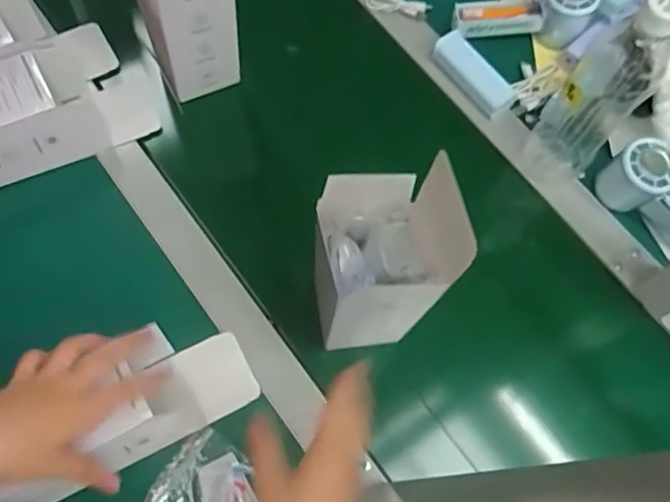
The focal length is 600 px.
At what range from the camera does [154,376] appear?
452 millimetres

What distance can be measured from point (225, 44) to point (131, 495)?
1.390 feet

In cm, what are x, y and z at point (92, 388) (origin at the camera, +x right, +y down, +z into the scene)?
(-17.7, 10.0, 42.7)

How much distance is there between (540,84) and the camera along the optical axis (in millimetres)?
674

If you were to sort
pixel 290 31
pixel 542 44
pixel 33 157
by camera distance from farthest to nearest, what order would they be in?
pixel 290 31 → pixel 542 44 → pixel 33 157

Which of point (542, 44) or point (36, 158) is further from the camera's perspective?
point (542, 44)

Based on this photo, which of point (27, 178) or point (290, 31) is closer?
point (27, 178)

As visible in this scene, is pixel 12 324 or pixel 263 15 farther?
pixel 263 15

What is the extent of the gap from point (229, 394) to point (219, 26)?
1.125ft

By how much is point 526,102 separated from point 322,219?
0.340 metres

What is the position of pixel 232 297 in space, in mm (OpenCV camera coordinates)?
(-112, 51, 646)

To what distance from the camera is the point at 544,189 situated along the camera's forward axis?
63.7cm

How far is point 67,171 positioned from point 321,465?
1.383ft

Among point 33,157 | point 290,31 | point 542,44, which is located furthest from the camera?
point 290,31

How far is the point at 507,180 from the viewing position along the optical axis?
745 mm

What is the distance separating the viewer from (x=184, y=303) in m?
0.619

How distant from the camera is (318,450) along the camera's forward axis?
34.5 cm

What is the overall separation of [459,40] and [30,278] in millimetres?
519

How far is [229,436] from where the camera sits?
513 mm

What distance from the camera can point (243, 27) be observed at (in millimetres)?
762

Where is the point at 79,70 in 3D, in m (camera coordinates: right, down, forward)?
(-0.268, -0.189, 0.627)

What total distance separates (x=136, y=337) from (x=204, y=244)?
181mm

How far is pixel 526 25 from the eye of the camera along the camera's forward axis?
683mm
